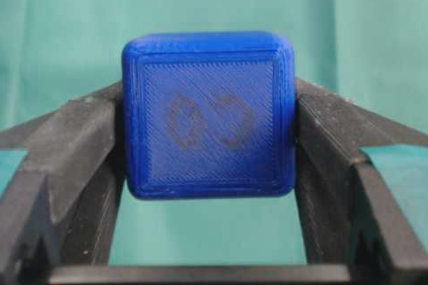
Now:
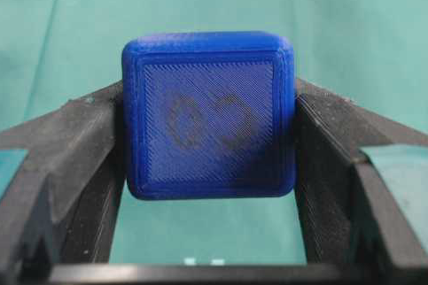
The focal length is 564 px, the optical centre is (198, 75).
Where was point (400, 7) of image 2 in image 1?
out of view
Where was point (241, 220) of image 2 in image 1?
hidden
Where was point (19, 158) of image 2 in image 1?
on the gripper
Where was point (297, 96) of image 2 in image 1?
on the gripper
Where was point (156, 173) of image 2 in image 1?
moved
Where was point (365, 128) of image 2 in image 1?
on the gripper
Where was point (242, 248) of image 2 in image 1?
hidden
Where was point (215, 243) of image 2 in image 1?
hidden
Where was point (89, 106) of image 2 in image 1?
on the gripper
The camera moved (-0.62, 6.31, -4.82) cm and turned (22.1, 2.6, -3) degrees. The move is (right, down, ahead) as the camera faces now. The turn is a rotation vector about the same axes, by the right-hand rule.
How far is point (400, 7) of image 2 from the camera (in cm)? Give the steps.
Same point in image 1: out of view, so can't triangulate
Depth ≈ 57.9 cm
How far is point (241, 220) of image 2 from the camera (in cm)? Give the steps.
Same point in image 1: hidden, so can't triangulate
Depth ≈ 44.4 cm
